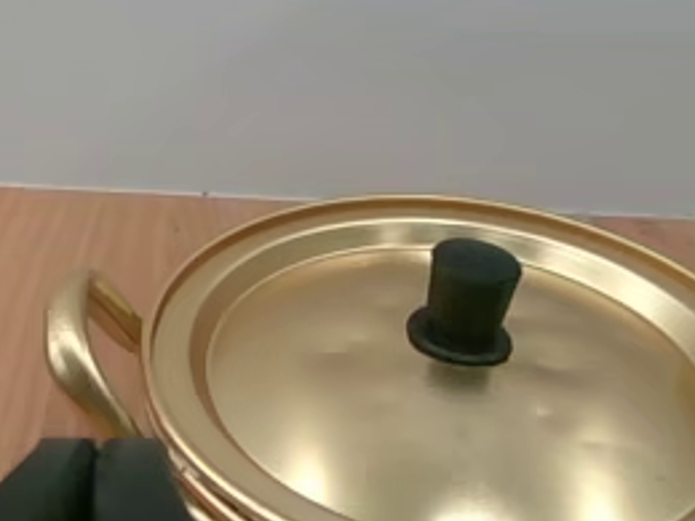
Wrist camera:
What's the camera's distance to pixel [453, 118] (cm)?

49.1 centimetres

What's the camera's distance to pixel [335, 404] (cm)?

25.9 centimetres

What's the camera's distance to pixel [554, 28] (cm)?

47.2 centimetres

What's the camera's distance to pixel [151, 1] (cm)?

44.9 centimetres

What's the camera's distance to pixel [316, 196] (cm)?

50.6 centimetres

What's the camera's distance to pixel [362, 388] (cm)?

26.3 centimetres

